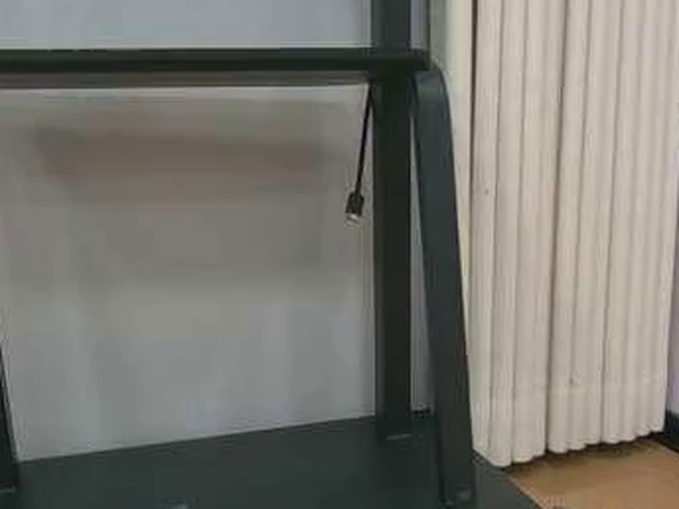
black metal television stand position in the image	<186, 263>
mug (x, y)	Not in frame
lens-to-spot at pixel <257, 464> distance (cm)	98.7
